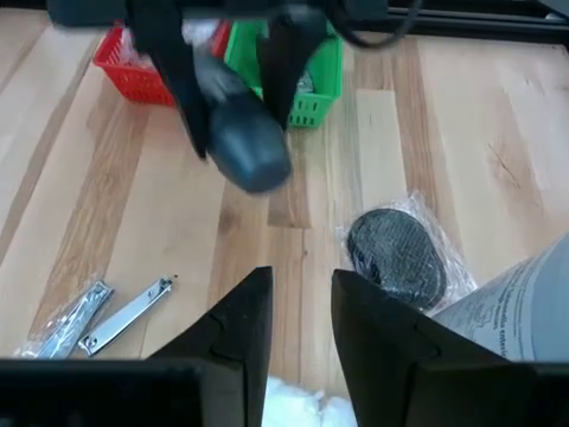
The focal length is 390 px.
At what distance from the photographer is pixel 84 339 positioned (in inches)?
11.18

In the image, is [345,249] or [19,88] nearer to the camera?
[345,249]

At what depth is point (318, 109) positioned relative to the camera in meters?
0.368

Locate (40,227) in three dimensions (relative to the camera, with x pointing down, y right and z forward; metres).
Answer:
(0.012, -0.217, 0.330)

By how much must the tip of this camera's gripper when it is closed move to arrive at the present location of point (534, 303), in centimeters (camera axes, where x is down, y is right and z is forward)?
(1.0, 7.6, 1.9)

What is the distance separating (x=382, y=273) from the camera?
320 millimetres

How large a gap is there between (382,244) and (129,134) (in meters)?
0.271

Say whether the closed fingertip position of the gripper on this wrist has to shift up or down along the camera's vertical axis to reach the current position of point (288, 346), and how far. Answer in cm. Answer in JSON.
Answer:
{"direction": "down", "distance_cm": 8.4}

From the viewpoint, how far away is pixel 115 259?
0.321 meters

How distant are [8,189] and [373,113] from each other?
14.71 inches

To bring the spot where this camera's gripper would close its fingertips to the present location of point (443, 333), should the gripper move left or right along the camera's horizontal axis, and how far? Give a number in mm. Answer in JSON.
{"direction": "right", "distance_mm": 22}

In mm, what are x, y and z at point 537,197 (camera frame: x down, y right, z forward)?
(-15, 245, 382)

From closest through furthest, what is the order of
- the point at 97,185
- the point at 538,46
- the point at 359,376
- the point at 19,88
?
the point at 359,376 < the point at 97,185 < the point at 19,88 < the point at 538,46

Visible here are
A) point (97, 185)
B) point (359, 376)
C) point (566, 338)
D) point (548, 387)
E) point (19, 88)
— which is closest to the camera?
point (548, 387)

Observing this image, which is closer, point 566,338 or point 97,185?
point 566,338

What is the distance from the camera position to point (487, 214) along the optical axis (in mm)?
368

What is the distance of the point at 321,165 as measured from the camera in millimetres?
384

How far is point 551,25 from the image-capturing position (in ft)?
1.619

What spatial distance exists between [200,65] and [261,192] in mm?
89

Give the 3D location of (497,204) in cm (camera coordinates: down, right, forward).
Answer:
(-0.8, 20.2, 37.4)

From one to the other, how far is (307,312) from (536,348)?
20.2 centimetres

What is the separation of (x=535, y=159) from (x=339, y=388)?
0.310 meters

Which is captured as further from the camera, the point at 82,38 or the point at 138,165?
the point at 82,38

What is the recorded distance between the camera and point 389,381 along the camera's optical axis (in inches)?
2.70

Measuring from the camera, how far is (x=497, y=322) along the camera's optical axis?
146 millimetres

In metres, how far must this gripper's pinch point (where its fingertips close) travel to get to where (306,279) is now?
0.219

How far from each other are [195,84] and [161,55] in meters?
0.025
